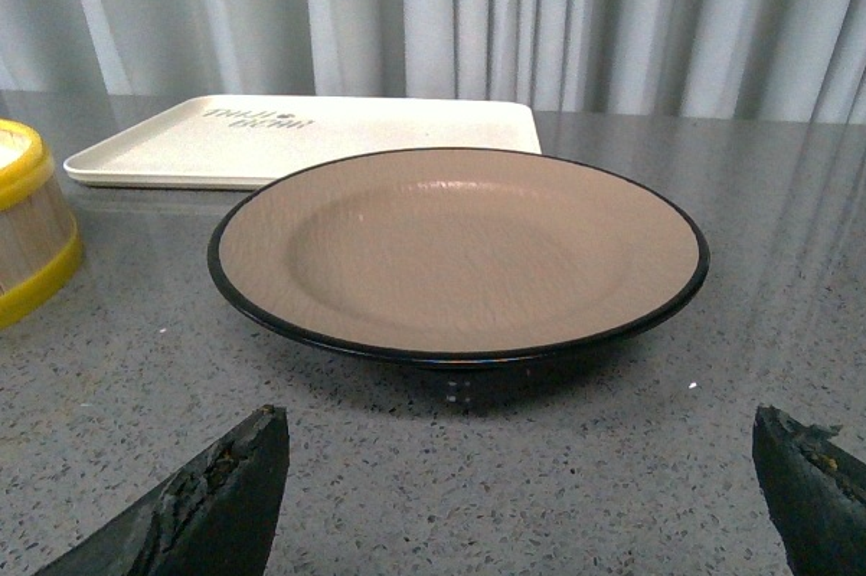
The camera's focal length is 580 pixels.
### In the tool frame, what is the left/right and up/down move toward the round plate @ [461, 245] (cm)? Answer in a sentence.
Move 0.8 cm left and 6.3 cm down.

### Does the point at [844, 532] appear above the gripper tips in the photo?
No.

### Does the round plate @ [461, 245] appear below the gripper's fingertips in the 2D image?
No.

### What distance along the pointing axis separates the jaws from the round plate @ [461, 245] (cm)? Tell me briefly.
20.7 cm forward.

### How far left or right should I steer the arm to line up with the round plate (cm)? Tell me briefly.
From here, 0.8 cm left.

